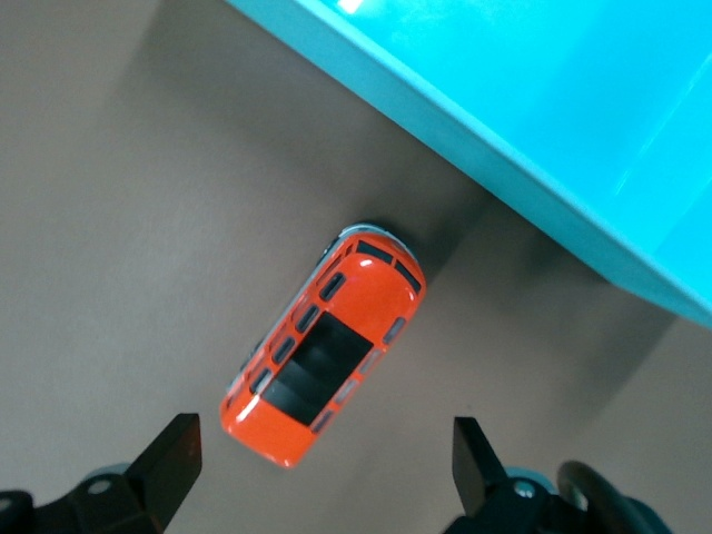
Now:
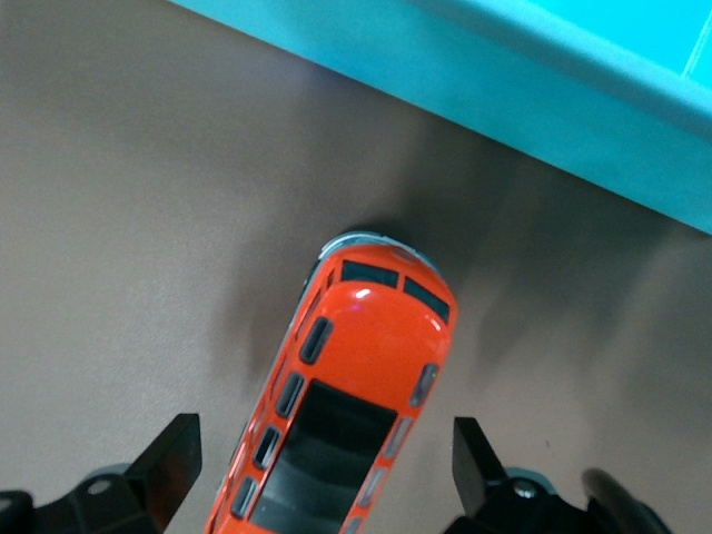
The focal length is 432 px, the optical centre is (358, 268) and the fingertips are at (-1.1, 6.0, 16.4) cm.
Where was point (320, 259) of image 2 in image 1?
[340, 237]
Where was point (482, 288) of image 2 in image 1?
[446, 283]
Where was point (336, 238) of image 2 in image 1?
[353, 225]
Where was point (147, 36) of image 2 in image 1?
[250, 54]
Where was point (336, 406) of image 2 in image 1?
[335, 332]
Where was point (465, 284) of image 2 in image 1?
[435, 278]
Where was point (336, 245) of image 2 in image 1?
[354, 229]
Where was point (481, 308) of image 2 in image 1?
[442, 297]
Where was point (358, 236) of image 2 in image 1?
[369, 227]
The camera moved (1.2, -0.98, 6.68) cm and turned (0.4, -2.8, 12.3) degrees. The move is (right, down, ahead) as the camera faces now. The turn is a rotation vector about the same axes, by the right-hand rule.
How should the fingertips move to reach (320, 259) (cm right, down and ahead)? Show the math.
Same point in image 1: (340, 237)
Lens distortion: small
Corrected for the turn = (340, 237) rotated by (-0.4, 2.8, -12.3) degrees = (355, 242)
Disparity in x = 355 - 320 = 35 px
Pixels from centre = 355 - 358 = -3 px
Depth = (focal length * move right - pixels from centre * move ahead) / disparity = (432 * 1.2 - (-3) * 6.68) / 35 = (518.4 - (-20.04)) / 35 = 538.44 / 35 = 15.4 cm
Right of the camera = (x - centre x) * depth / focal length = (320 - 358) * 15.4 / 432 = -1.4 cm
Down from the camera = (y - centre y) * depth / focal length = (259 - 268) * 15.4 / 432 = -0.3 cm
From the fingertips = (right, down, depth) - fingertips = (-1.4, -0.3, 15.4) - (-1.1, 6.0, 16.4) = (-0.3, -6.3, -1.0) cm
Between the fingers? no
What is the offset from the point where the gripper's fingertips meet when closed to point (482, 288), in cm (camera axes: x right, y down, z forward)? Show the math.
Same point in image 1: (446, 283)
Lens distortion: small
Corrected for the turn = (446, 283) rotated by (-0.4, 2.8, -12.3) degrees = (470, 265)
Disparity in y = 265 - 288 = -23 px
Pixels from centre = 265 - 268 = -3 px
Depth = (focal length * move down - pixels from centre * move ahead) / disparity = (432 * (-0.98) - (-3) * 6.68) / (-23) = (-423.36 - (-20.04)) / (-23) = -403.32 / (-23) = 17.5 cm
Right of the camera = (x - centre x) * depth / focal length = (482 - 358) * 17.5 / 432 = 5.0 cm
Down from the camera = (y - centre y) * depth / focal length = (288 - 268) * 17.5 / 432 = 0.8 cm
From the fingertips = (right, down, depth) - fingertips = (5.0, 0.8, 17.5) - (-1.1, 6.0, 16.4) = (6.1, -5.2, 1.1) cm
Between the fingers? no
